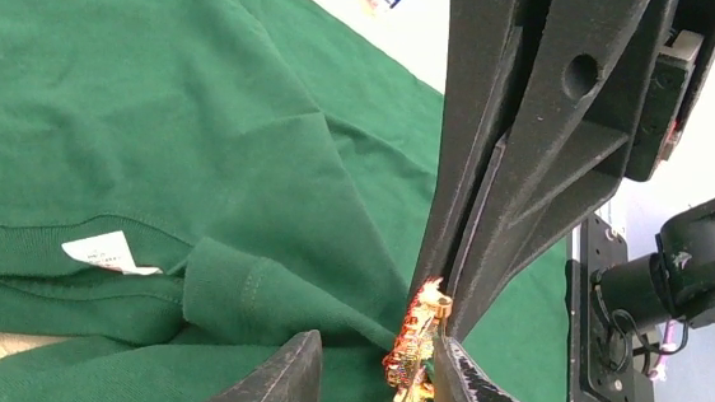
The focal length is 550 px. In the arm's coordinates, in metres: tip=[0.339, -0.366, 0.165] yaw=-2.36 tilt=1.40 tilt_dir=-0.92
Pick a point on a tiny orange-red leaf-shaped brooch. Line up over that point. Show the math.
Tiny orange-red leaf-shaped brooch: at (406, 361)
Spot straight below the gripper: (377, 346)
Offset right in the picture: about 0.004 m
Offset up in the picture: about -0.006 m
Picture right, in the arm's axes = (cos(yaw), sin(yaw)) = (cos(-2.36), sin(-2.36)) = (-0.710, -0.704)
Picture up, in the arm's axes = (-sin(yaw), cos(yaw)) = (0.704, -0.710)
Move = offset right * picture right + offset up * picture up = 0.004 * (-0.710, -0.704) + (-0.006) * (0.704, -0.710) = (-0.007, 0.001) m
Target = tip + move = (0.339, -0.366) + (-0.007, 0.001) = (0.332, -0.365) m
Length of the move = sqrt((-0.007)^2 + 0.001^2) = 0.007 m
Lined up before the move (within 0.02 m)? 0.007 < 0.02, so yes
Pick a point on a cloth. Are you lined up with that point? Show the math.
Cloth: at (106, 90)
Spot straight below the gripper: (377, 346)
Offset right in the picture: about -0.080 m
Offset up in the picture: about 0.158 m
Picture right, in the arm's axes = (cos(yaw), sin(yaw)) = (cos(-2.36), sin(-2.36)) = (-0.710, -0.704)
Picture up, in the arm's axes = (-sin(yaw), cos(yaw)) = (0.704, -0.710)
Move = offset right * picture right + offset up * picture up = -0.080 * (-0.710, -0.704) + 0.158 * (0.704, -0.710) = (0.168, -0.056) m
Target = tip + move = (0.339, -0.366) + (0.168, -0.056) = (0.507, -0.422) m
Length of the move = sqrt(0.168^2 + (-0.056)^2) = 0.177 m
Lined up (within 0.02 m)? 0.177 >= 0.02, so no
